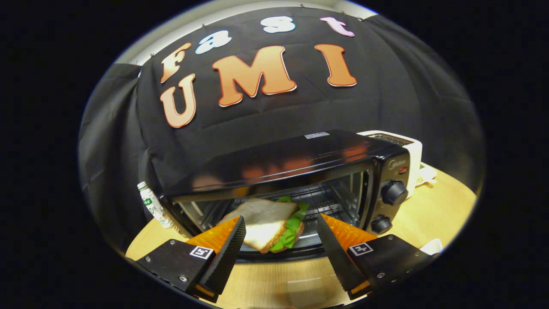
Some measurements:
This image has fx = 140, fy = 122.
Q1. Which is at less depth: the toaster oven near (300, 172) or the sandwich near (268, 223)? Answer in a sentence.
A1. The toaster oven sits closer.

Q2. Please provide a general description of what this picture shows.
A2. A two-fingered gripper faces a sandwich with green leaves at the open front of a black toaster oven on a wooden table, with colourful letters on a dark cloth behind it.

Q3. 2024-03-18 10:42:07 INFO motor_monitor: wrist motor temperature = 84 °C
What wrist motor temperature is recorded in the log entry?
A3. The recorded wrist motor temperature is 84 °C.

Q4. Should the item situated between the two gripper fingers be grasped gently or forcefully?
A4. Gently

